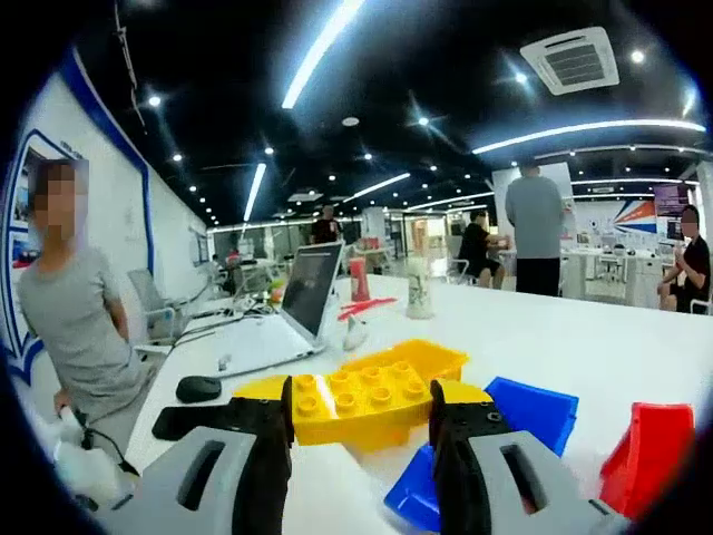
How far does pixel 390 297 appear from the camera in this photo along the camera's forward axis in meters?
0.976

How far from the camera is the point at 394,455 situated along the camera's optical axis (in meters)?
0.208

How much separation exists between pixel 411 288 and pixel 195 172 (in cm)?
449.5

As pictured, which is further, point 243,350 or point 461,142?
point 461,142

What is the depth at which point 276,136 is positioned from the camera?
9.583 ft

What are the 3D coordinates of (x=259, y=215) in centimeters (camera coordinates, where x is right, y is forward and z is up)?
(-251.1, 531.8, 132.1)

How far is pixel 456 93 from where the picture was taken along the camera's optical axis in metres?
2.043

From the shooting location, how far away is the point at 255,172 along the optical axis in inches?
155.75

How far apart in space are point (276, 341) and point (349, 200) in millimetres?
5084

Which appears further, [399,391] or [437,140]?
[437,140]

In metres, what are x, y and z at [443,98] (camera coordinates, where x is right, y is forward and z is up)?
(1.018, 2.200, 2.097)

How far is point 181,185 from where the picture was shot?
3.478 metres

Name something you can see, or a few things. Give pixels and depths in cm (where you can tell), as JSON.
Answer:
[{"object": "separated yellow studded block", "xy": [362, 404], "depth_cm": 9.0}, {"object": "black mouse", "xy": [198, 388], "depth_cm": 30.1}, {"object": "open laptop", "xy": [301, 295], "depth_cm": 64.9}, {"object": "red plastic bin", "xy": [646, 451]}, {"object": "yellow plastic bin", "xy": [429, 359], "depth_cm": 32.4}, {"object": "blue plastic bin", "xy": [524, 418], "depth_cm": 17.2}]

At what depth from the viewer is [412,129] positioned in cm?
303.0

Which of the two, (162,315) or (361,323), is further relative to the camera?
(162,315)

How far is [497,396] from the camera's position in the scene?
20.2cm

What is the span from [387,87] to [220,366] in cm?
286.9

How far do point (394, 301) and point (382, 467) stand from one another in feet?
2.356
